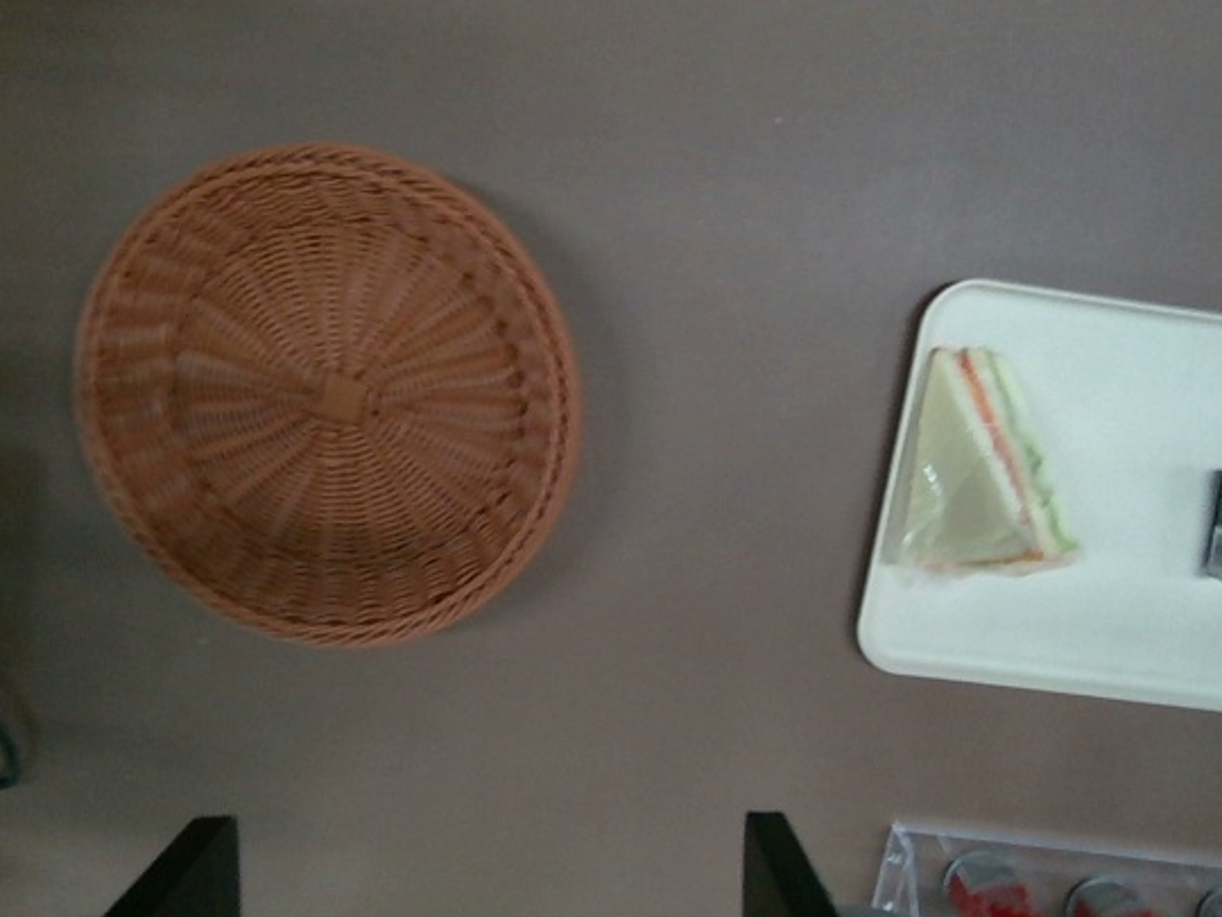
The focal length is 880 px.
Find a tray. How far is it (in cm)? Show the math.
Location: (1150, 650)
Endpoints: (1091, 694), (1137, 303)
Size in the image = √((1137 − 1091)² + (694 − 303)²) = 394 px
True size ≈ 26.9 cm
Distance from the camera = focal length × true size ÷ size in the image = 880 × 26.9 ÷ 394 = 60.1 cm
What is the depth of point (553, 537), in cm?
58.5
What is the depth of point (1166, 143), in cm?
53.6
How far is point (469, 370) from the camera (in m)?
0.546
